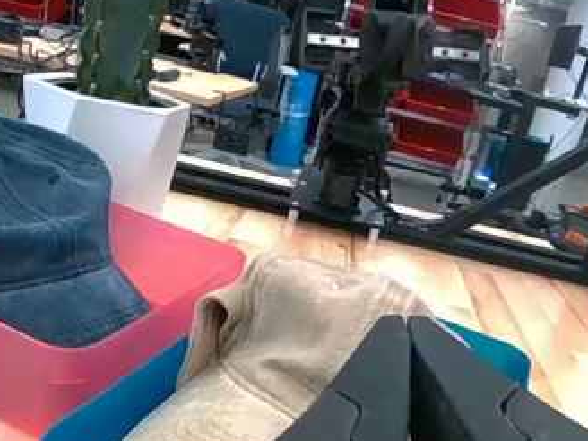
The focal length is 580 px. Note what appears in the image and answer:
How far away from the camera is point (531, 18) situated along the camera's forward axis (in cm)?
476.8

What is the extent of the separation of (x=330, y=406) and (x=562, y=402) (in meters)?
0.47

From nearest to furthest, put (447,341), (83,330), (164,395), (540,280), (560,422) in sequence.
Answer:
1. (560,422)
2. (447,341)
3. (164,395)
4. (83,330)
5. (540,280)

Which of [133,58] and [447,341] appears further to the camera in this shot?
[133,58]

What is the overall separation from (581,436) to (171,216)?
660mm

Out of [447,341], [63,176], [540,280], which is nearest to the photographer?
[447,341]

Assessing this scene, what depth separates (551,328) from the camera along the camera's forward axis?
607 millimetres

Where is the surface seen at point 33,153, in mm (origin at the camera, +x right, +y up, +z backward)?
(-176, 45, -417)

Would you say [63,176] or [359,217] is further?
[359,217]

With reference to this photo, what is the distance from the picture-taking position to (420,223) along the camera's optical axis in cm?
77.7

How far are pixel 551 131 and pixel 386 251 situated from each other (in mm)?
4361

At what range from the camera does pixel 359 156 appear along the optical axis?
2.483 ft

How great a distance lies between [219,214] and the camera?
738 mm

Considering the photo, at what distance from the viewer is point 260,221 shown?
29.12 inches

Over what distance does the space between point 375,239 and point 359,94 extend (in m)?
0.19

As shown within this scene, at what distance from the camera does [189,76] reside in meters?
2.45

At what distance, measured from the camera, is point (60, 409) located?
31.2cm

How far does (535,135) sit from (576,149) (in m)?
4.21

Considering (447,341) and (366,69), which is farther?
(366,69)

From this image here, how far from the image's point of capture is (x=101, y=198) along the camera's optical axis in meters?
0.43

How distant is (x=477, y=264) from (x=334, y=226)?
0.656ft

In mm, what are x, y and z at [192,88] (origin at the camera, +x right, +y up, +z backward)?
(-357, 474, -2165)

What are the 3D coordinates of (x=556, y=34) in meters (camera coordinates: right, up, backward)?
(2.137, 1.510, -4.566)
